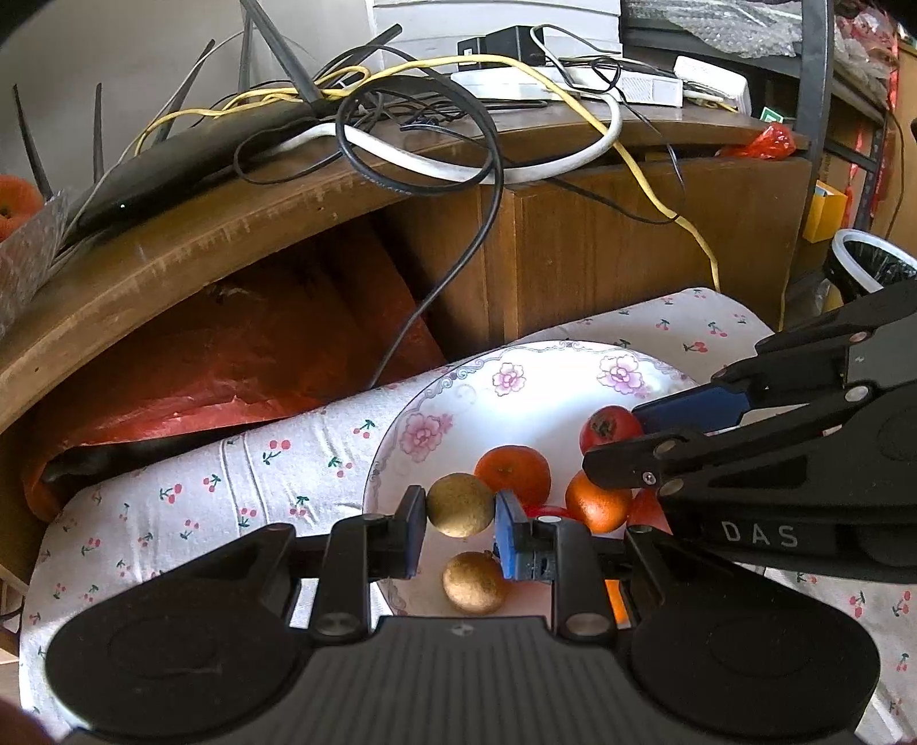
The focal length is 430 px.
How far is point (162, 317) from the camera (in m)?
0.24
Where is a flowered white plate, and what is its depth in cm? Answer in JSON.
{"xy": [459, 402], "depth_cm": 22.5}
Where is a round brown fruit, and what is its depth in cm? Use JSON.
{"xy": [460, 505], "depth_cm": 15.2}
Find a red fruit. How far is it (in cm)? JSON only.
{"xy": [609, 428], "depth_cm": 16.3}
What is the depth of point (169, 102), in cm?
25.9
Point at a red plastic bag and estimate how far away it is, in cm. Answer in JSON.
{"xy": [230, 356], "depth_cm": 23.5}
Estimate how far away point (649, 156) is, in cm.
23.7
